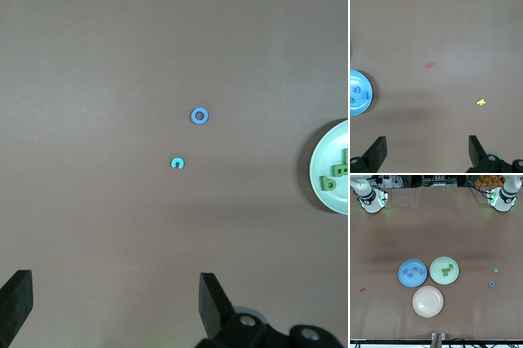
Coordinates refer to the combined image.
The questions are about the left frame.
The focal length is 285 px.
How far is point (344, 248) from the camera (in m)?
0.608
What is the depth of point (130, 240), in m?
0.630
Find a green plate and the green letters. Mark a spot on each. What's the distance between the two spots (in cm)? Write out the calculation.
Green plate: at (337, 200), depth ≈ 58.1 cm
Green letters: at (346, 167), depth ≈ 56.7 cm
Gap across the image ≈ 6.8 cm
Depth gap = 58.1 - 56.7 = 1.4 cm
Straight-line distance = √(gap across the image² + depth gap²) = √(6.8² + 1.4²) = 6.9 cm
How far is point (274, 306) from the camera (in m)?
0.637
